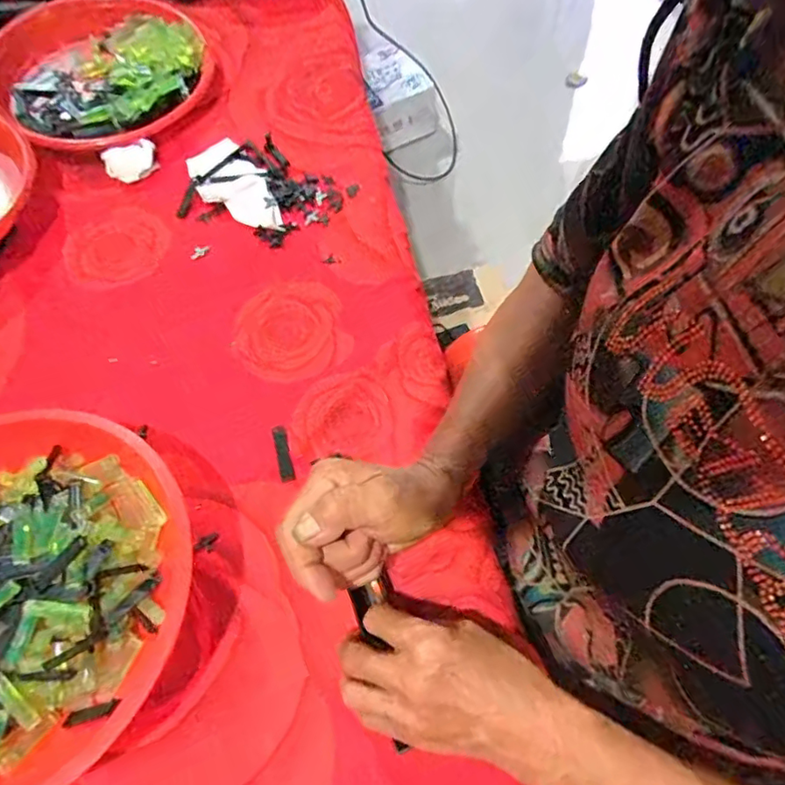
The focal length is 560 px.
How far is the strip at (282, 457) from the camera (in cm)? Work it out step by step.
Edges: (277, 426), (289, 481)
Real size ≈ 4.5 cm
Apparent size = √((289 − 277)² + (481 − 426)²) = 56 px
Depth = focal length × real size / apparent size = 560 × 4.5 / 56 = 45.0 cm
